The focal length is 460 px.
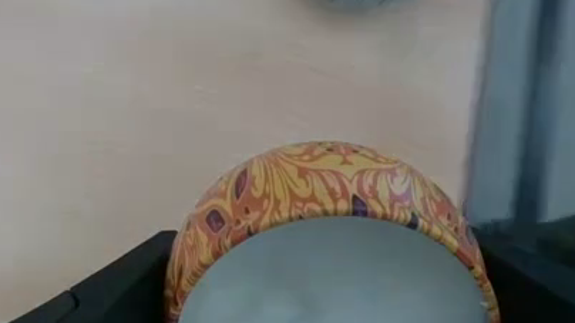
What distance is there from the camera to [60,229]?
13.1 cm

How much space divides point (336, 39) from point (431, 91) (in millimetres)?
43

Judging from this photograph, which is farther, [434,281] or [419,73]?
[419,73]

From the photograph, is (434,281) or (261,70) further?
(261,70)

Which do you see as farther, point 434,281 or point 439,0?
point 439,0

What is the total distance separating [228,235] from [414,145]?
120 millimetres

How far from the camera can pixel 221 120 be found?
0.495 ft

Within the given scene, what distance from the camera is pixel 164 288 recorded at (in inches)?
3.48

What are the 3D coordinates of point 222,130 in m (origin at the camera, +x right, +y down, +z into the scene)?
(-0.021, -0.010, 0.151)

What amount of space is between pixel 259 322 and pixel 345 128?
0.319 ft

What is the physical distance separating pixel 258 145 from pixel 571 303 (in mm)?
103

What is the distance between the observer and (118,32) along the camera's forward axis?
143mm

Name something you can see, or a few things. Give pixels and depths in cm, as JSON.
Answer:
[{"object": "patterned candle tin", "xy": [333, 288], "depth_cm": 7.8}]

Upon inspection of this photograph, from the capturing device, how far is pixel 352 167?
2.96 inches

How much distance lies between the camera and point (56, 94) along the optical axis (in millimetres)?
135

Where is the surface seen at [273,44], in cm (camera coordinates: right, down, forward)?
(-0.5, -4.0, 16.0)

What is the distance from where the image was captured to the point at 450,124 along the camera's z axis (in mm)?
181

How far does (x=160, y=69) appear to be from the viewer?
5.75 inches
